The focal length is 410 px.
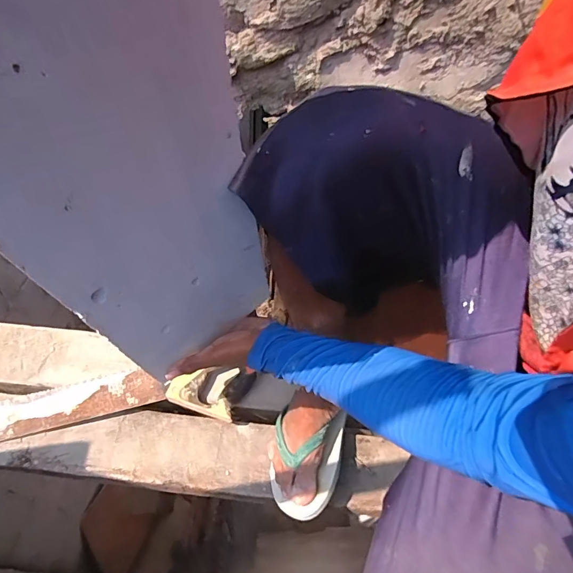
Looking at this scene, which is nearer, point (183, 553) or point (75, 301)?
point (75, 301)

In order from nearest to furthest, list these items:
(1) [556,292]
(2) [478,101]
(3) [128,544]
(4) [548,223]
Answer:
(4) [548,223]
(1) [556,292]
(2) [478,101]
(3) [128,544]

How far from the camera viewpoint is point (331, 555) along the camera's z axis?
206.2 centimetres

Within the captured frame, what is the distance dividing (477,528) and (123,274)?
0.366 m

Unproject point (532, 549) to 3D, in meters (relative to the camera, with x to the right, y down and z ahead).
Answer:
(0.189, 0.206, 0.335)

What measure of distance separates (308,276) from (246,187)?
5.45 inches

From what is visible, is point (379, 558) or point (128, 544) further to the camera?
point (128, 544)

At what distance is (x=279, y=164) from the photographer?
1.207 feet

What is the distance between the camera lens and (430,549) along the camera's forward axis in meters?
0.348

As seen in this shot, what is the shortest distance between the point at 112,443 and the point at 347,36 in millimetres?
774

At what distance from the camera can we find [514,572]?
32.9cm

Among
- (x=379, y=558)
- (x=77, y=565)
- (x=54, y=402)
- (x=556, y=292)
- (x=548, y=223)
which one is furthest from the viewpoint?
(x=77, y=565)

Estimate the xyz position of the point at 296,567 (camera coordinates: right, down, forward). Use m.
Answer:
(0.041, 1.398, 2.006)

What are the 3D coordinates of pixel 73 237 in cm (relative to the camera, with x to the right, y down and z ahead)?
(-15.8, -3.6, 28.8)

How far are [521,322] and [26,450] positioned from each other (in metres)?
0.717

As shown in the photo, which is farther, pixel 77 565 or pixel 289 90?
pixel 77 565

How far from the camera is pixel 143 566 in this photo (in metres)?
2.019

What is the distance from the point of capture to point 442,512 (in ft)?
1.188

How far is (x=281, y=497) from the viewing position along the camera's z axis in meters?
0.605

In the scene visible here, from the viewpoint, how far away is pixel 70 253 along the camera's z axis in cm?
29.4

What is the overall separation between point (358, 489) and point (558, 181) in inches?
21.57

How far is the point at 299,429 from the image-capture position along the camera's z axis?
619 millimetres

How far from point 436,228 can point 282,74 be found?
0.498m
